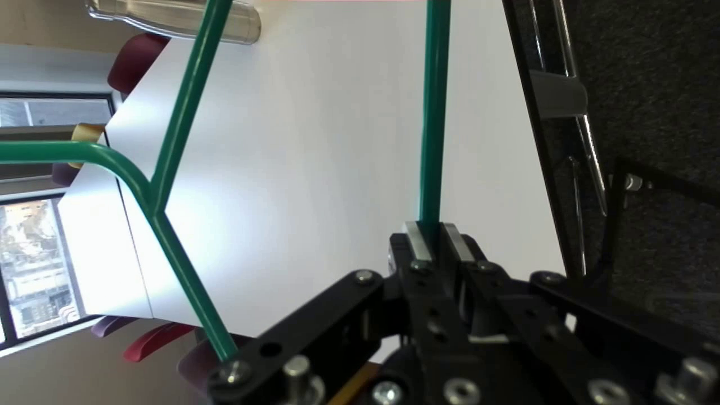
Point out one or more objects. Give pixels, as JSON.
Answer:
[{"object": "green hanger", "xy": [435, 112]}]

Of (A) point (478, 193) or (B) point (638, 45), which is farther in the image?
(B) point (638, 45)

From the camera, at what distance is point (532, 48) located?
1.028 meters

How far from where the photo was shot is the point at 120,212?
153.7cm

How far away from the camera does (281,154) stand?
2.294 feet

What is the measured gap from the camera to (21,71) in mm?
2138

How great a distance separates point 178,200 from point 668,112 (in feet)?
4.126

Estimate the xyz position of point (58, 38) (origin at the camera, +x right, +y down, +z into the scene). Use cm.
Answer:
(-169.2, -93.6, 220.5)

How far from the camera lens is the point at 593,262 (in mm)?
1026

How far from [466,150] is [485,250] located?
0.387 feet

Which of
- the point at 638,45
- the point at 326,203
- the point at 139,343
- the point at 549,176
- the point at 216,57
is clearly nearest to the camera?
the point at 549,176

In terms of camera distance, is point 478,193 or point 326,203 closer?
point 478,193

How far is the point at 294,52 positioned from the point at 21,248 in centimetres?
289.0

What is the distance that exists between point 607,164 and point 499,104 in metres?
0.759

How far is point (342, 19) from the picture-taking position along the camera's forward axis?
1.761 feet

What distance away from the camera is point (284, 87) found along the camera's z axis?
65.7 cm

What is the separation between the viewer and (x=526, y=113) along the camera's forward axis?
386 mm

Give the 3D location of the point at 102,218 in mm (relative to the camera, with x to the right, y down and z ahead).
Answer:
(-1158, 76, 1770)
